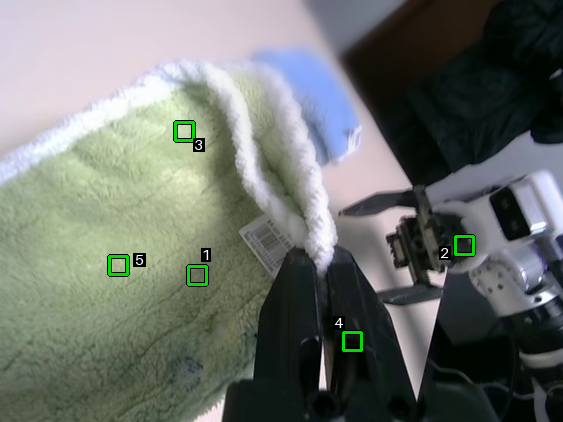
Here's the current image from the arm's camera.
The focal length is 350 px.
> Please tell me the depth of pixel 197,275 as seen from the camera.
13.1 centimeters.
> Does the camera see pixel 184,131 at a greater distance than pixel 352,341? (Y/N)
Y.
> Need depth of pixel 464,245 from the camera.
29.9 centimeters.
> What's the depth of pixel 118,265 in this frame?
12.4 centimeters.
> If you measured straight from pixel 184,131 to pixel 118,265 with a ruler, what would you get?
5.4 centimeters.
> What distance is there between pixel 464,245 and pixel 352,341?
26.7 centimeters.
